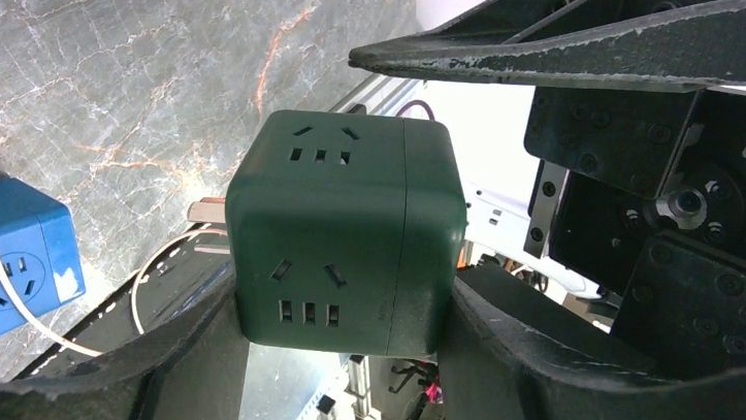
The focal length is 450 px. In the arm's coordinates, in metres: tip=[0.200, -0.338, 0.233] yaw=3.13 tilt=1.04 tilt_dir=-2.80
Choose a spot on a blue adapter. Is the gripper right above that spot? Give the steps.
Blue adapter: at (4, 207)
Where the gripper would land: (6, 141)
Gap right in the image ≈ -0.026 m
Gap up in the image ≈ -0.018 m
Image right, in the arm's axes = (cos(yaw), sin(yaw)) = (cos(3.13), sin(3.13)) = (-1.000, 0.012)
Image up, in the arm's axes = (-sin(yaw), cos(yaw)) = (-0.012, -1.000)
Move = gap right × image right + gap up × image up = -0.026 × (-1.000, 0.012) + (-0.018) × (-0.012, -1.000) = (0.026, 0.018) m
Goal = tip + move = (0.200, -0.338) + (0.026, 0.018) = (0.226, -0.320) m
Length of the move = √(0.026² + 0.018²) = 0.032 m
Lined up (within 0.02 m)? 0.032 ≥ 0.02, so no
